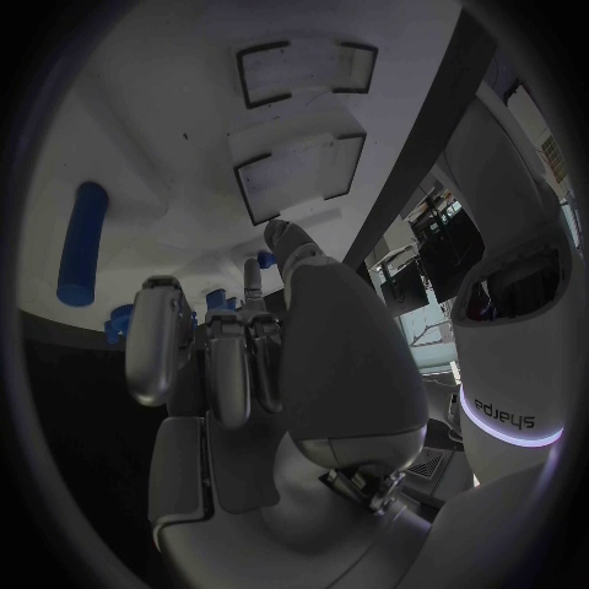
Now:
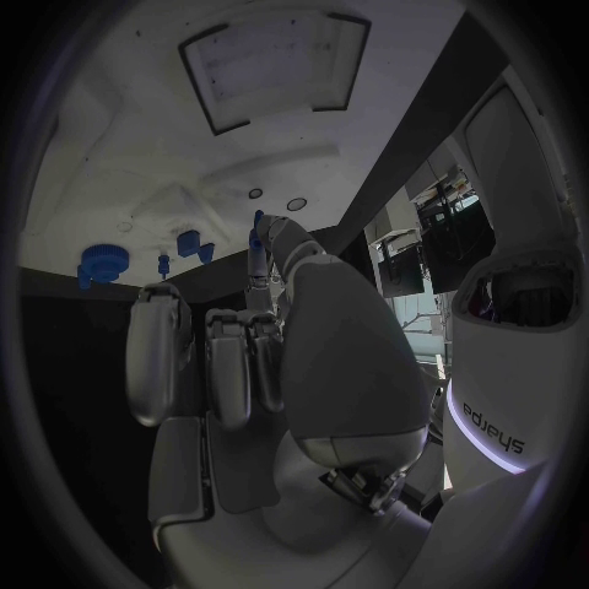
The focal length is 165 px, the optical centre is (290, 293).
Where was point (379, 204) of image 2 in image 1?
[377, 238]
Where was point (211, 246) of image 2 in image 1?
[234, 299]
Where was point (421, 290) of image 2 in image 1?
[426, 302]
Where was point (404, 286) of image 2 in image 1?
[408, 302]
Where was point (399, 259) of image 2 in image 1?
[400, 277]
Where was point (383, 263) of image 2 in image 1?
[385, 284]
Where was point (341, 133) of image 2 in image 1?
[342, 199]
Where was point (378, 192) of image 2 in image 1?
[374, 230]
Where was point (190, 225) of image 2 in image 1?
[219, 285]
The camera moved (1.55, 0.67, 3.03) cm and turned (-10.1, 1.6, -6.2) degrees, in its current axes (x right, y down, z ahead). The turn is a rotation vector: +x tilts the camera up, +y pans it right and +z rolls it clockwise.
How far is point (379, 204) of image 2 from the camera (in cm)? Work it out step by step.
Match in image 1: (377, 238)
Lens distortion: too large to triangulate
Depth by eye: about 23.2 cm
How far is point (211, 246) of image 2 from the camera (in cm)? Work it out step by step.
Match in image 1: (234, 299)
Lens distortion: too large to triangulate
Depth by eye: about 18.4 cm
